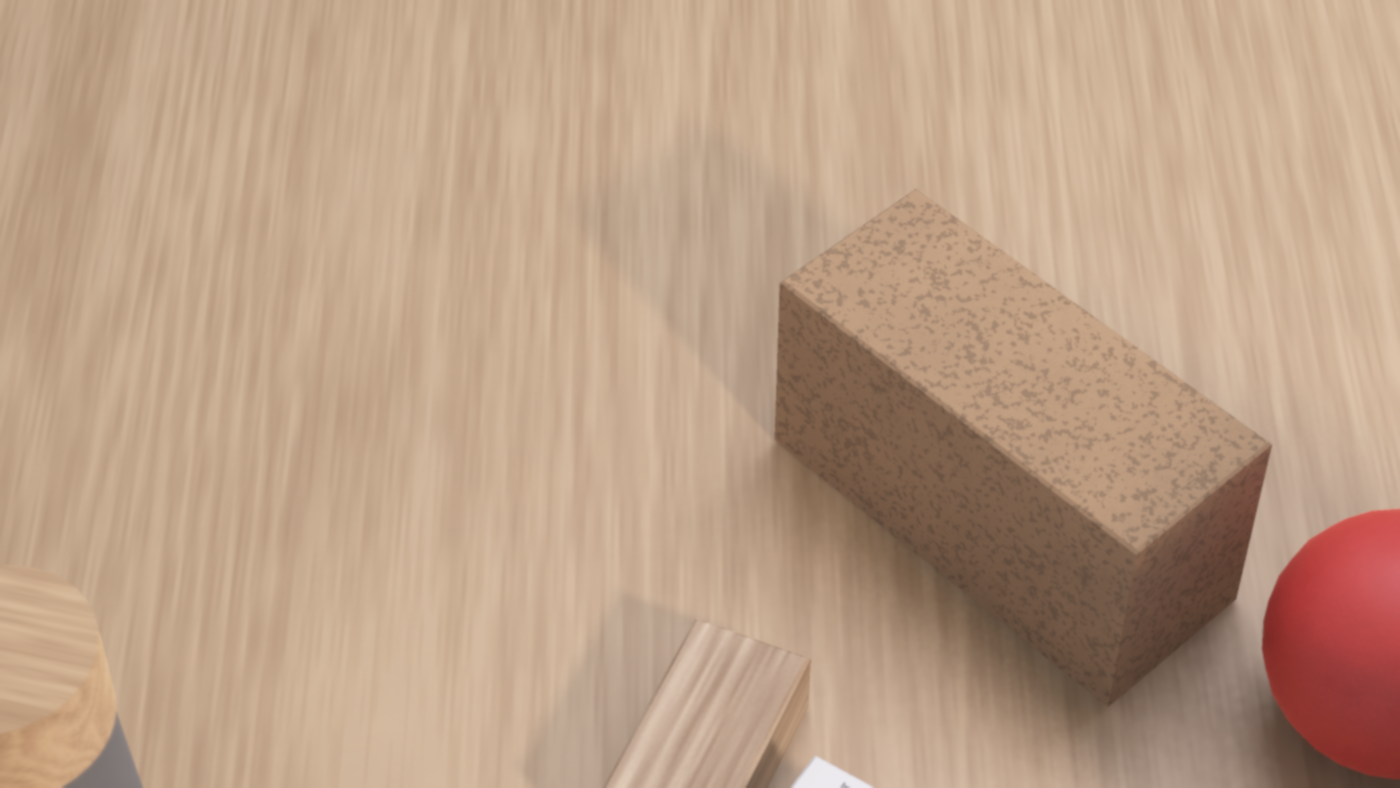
The point at (109, 373) has a depth from the camera of 30 inches.
Depth comparison of the point at (1043, 269) and the box at (1016, 443): the farther is the point at (1043, 269).
By my estimate, the point at (980, 511) is 27 inches from the camera.
A straight line from the box at (1016, 443) to the point at (109, 373) would be 10 inches long.
Subtracting the depth of the point at (1169, 507) from that of the point at (183, 92) gives 7 inches.
The z-distance from the camera to the point at (671, 675) is 26 inches.
Straight-line distance, the point at (183, 92) to the point at (980, 511): 11 inches.
